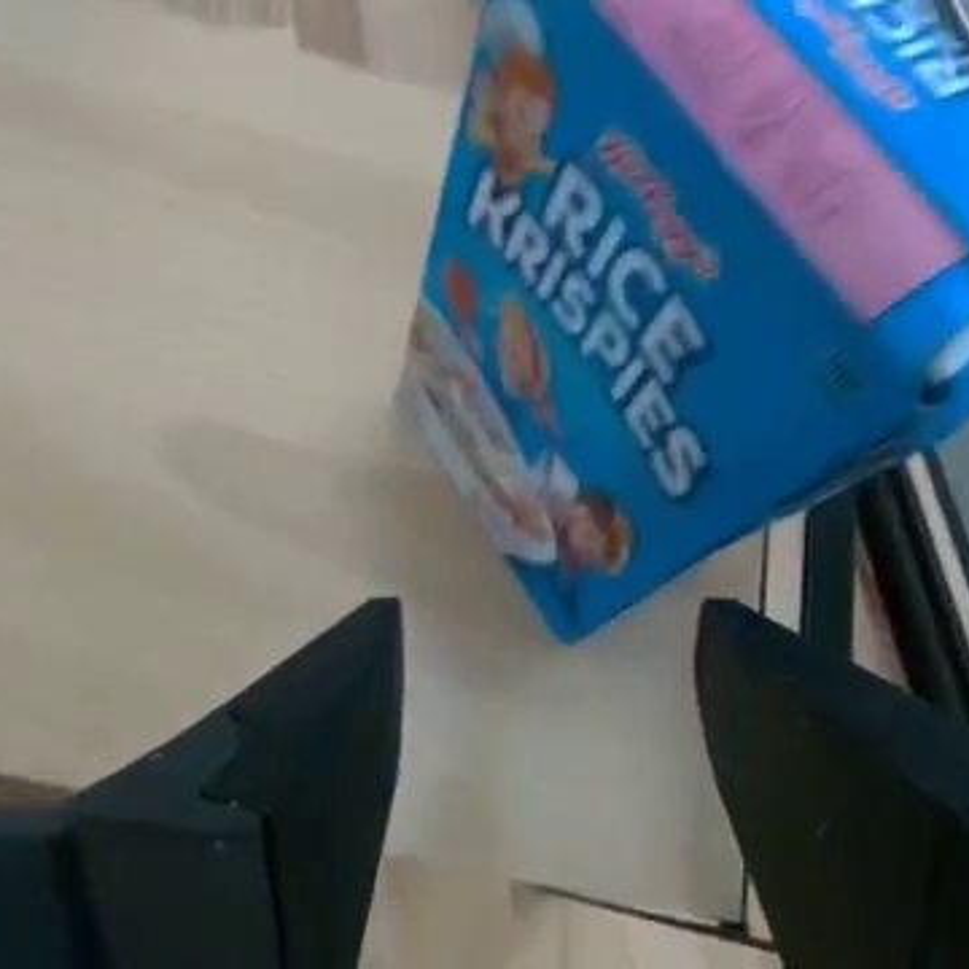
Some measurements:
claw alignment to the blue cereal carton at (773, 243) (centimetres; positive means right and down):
(+2.2, -4.8)
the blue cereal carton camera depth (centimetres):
9.1
